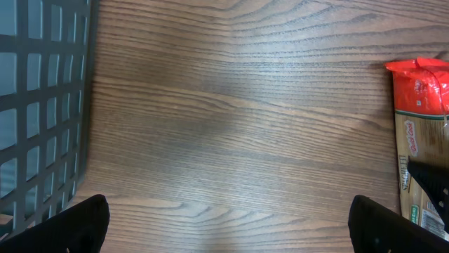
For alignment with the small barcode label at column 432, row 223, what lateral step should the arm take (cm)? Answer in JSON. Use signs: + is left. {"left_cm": -25.4}
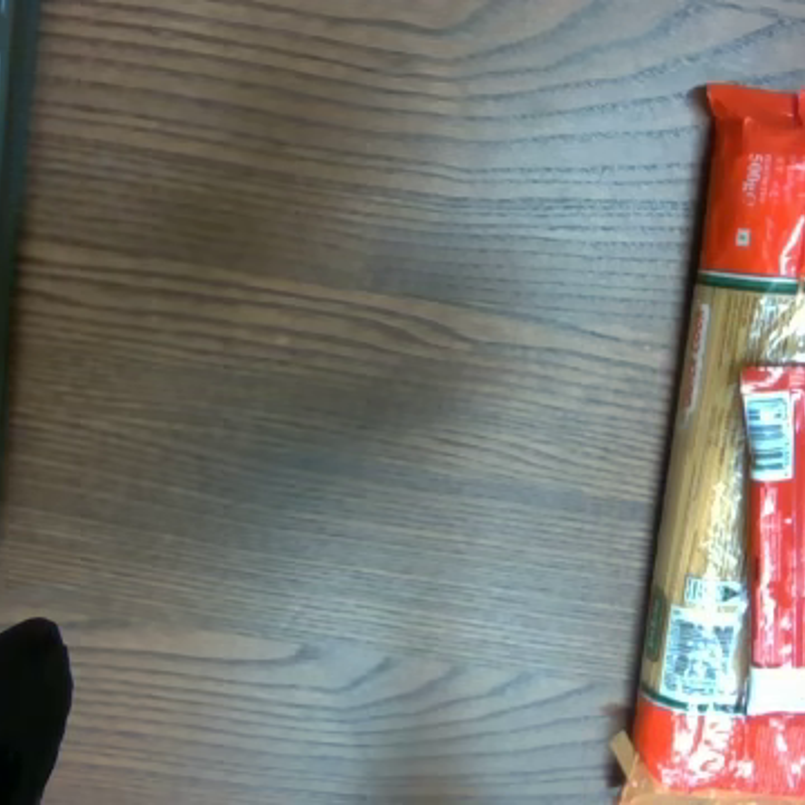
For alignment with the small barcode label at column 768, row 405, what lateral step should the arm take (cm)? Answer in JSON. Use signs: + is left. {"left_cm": -11.6}
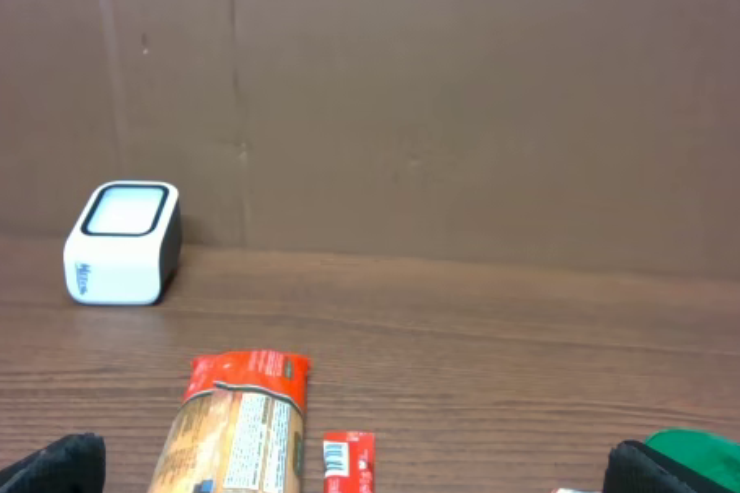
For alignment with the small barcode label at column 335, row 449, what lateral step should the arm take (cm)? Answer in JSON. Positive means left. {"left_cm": 1.3}
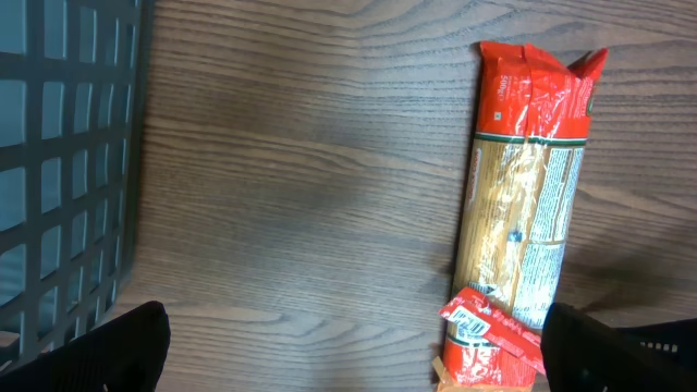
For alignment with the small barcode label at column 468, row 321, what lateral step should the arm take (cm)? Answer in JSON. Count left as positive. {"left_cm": -10.2}
